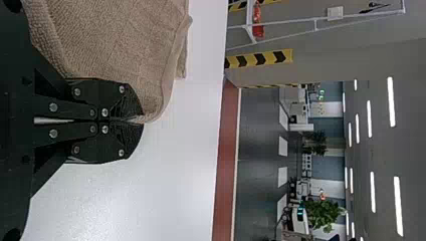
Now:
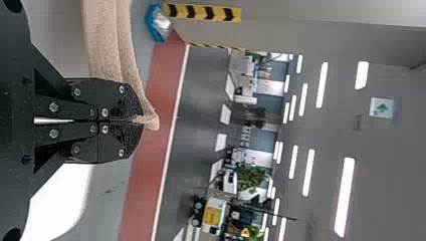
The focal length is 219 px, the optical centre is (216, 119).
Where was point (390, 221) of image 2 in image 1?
out of view
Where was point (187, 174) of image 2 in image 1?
[254, 216]
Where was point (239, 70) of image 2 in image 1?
[290, 99]
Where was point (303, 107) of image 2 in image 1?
[371, 127]
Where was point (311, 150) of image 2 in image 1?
[395, 177]
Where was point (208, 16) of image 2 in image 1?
[259, 62]
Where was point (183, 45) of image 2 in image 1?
[236, 90]
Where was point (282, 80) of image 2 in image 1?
[338, 100]
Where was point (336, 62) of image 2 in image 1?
[402, 76]
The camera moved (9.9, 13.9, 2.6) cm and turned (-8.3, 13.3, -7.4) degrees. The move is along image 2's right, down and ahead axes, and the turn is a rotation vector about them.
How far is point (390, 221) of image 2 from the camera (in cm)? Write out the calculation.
In image 1: out of view, so can't triangulate
Estimated depth ≈ 235.9 cm
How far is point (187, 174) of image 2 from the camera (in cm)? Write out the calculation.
In image 1: (254, 216)
Lens distortion: small
Corrected for the turn = (254, 216) rotated by (8.3, -13.3, 7.4) degrees = (192, 180)
Shift in y = 180 − 174 = 6 px, too small to triangulate
Estimated depth ≈ 410.1 cm
